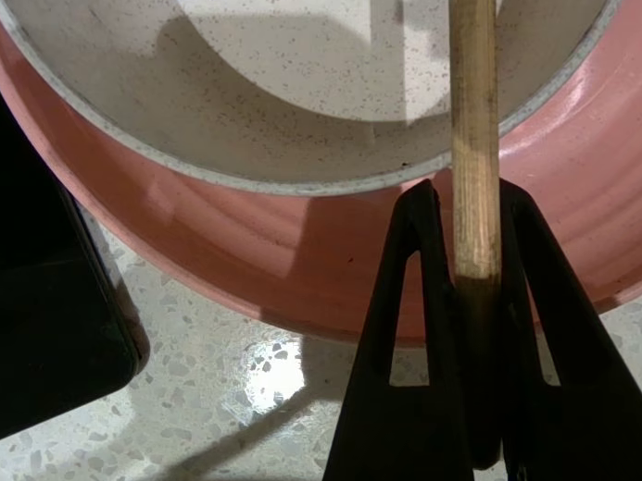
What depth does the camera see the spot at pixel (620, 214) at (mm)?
Roughly 142 mm.

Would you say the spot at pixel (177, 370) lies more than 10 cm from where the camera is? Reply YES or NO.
YES

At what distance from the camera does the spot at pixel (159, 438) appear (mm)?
The depth is 170 mm.

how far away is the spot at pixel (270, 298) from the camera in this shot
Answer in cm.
I'd estimate 13.9 cm.

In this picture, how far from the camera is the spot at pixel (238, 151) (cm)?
Estimated at 14.0 cm.

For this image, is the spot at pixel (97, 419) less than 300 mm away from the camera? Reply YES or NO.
YES

